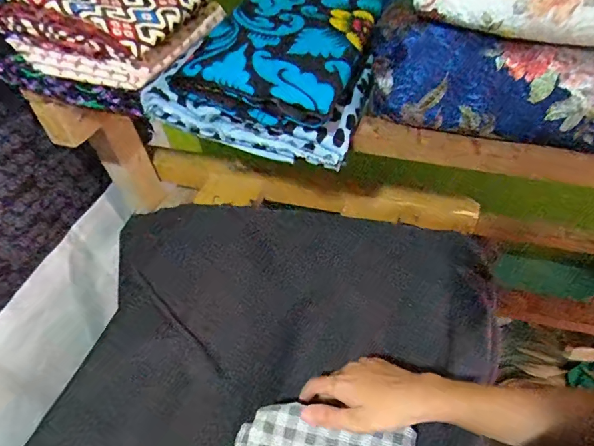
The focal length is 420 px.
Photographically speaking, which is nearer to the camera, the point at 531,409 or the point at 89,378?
the point at 531,409

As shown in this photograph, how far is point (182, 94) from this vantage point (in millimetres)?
412

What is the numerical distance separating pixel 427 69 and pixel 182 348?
41.7 centimetres

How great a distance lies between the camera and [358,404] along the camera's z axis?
0.373 m

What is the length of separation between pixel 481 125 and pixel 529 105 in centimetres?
4.3

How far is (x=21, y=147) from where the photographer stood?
2.044 ft

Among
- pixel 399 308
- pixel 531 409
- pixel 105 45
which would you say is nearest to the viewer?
pixel 531 409

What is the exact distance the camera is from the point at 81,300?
750 millimetres

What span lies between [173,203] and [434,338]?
48.7cm

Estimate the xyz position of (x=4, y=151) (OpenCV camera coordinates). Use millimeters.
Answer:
(-377, -90, 602)

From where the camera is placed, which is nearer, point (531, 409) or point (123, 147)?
point (531, 409)

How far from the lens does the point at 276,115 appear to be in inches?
15.38

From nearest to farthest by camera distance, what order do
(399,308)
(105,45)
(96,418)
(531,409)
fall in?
(531,409) < (105,45) < (96,418) < (399,308)

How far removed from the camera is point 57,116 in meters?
0.532

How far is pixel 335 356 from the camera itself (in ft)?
1.804

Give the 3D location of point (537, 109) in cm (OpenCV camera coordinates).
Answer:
(21.5, -10.1, 36.1)

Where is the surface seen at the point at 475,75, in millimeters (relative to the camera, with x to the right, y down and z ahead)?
(157, -129, 363)

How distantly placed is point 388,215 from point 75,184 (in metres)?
0.499

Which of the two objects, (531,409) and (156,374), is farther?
(156,374)

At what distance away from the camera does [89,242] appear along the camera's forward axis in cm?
76.2

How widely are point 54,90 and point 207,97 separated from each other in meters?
0.196

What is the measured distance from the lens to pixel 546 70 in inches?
13.65

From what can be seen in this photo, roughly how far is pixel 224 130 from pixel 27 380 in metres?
0.522
